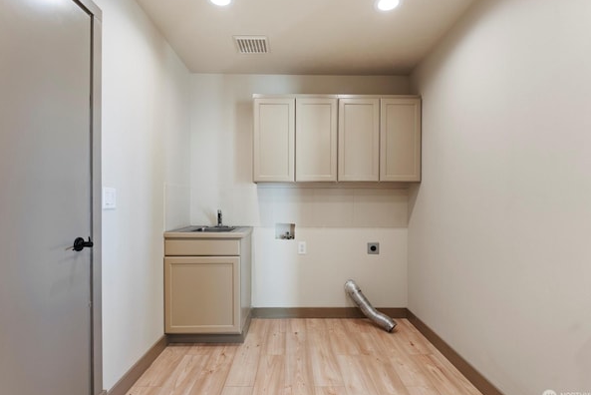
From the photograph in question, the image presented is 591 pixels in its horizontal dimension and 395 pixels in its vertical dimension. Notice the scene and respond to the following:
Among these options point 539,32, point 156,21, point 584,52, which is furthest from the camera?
point 156,21

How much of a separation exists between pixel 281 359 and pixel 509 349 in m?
1.44

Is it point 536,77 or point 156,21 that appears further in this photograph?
point 156,21

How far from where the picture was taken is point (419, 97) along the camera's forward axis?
2.75 meters

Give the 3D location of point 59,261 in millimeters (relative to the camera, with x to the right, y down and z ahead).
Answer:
(-1047, 286, 1316)

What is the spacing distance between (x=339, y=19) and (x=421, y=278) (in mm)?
2257

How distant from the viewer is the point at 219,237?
2.40m

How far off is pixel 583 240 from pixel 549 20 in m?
1.00

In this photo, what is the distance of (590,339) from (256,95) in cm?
266

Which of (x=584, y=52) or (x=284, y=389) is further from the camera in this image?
(x=284, y=389)

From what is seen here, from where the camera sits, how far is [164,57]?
2.44 meters

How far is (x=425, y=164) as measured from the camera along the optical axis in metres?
2.67

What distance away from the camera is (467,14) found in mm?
2006

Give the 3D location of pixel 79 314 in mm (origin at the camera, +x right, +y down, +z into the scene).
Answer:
(-1044, 566, 1430)

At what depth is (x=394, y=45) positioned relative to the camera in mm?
2491

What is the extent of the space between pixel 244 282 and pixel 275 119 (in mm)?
1500

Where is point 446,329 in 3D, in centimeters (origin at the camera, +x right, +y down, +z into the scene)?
(114, 100, 222)

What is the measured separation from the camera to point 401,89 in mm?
3093

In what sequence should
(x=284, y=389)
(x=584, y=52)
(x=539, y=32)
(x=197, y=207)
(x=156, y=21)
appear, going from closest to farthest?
(x=584, y=52), (x=539, y=32), (x=284, y=389), (x=156, y=21), (x=197, y=207)

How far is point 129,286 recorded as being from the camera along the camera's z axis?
1.87 meters

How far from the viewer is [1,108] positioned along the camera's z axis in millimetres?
1072

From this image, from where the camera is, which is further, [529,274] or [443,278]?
[443,278]

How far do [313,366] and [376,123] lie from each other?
2.09 meters
